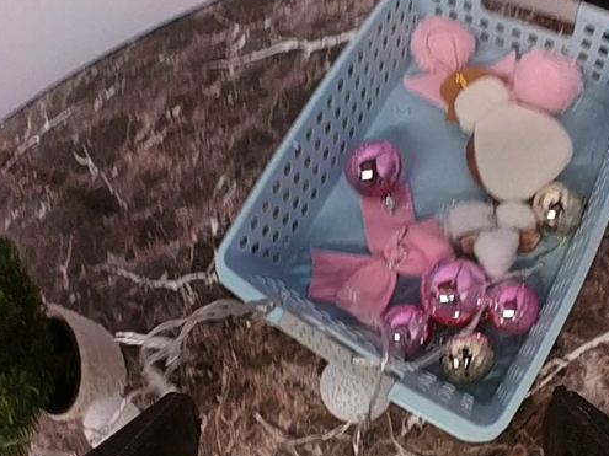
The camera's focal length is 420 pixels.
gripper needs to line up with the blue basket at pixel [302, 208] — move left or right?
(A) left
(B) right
(A) left
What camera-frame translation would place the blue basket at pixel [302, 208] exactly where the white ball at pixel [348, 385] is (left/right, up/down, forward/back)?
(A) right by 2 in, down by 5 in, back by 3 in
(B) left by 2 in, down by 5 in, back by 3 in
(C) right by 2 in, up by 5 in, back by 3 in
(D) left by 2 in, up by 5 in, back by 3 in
(A) right by 2 in, down by 5 in, back by 3 in
